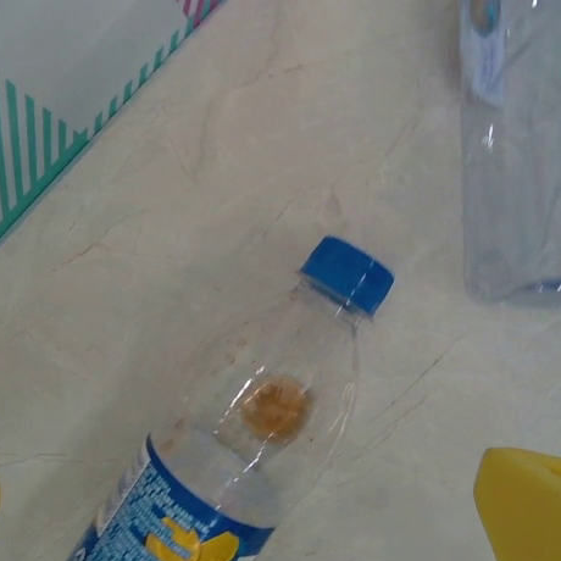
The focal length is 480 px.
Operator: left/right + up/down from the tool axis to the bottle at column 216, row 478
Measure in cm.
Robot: Left by 0.6 cm, down by 4.9 cm
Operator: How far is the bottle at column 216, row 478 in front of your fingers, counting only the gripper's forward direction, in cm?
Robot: 4.5 cm
